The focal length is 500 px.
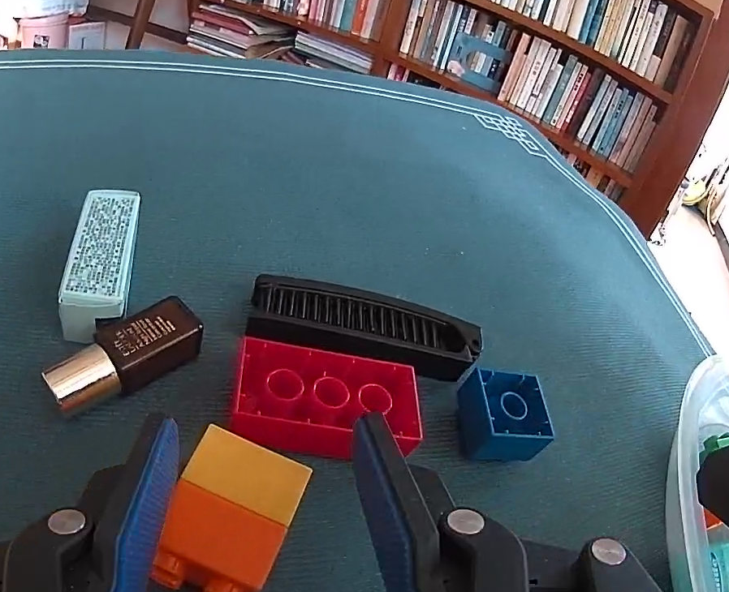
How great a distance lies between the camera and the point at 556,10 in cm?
109.0

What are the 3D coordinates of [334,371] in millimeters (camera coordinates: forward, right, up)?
(173, -10, -26)

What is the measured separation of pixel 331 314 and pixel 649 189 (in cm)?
142.4

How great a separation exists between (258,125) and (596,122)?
115.7cm

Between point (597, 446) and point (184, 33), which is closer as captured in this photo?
point (597, 446)

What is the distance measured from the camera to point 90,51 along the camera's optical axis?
35.7 centimetres

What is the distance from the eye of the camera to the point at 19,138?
0.23m

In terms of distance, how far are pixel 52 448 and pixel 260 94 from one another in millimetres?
320

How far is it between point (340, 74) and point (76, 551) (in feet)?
1.57

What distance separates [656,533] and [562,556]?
6.47 inches

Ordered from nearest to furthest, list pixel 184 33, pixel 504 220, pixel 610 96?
pixel 504 220 < pixel 610 96 < pixel 184 33

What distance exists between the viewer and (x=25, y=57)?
12.59 inches

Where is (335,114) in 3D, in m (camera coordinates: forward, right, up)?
(0.378, -0.019, 0.144)

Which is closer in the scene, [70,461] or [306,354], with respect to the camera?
[70,461]

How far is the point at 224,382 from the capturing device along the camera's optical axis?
0.17m

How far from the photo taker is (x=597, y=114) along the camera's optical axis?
45.98 inches

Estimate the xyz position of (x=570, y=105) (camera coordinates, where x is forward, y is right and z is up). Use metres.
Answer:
(1.195, 0.574, 0.498)

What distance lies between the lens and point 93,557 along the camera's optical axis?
0.06 meters

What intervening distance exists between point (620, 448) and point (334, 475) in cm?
14.9

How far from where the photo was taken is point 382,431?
10.8 centimetres

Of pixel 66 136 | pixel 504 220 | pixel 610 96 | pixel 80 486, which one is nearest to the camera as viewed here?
pixel 80 486

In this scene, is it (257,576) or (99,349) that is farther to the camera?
(99,349)

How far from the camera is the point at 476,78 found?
1.28 metres
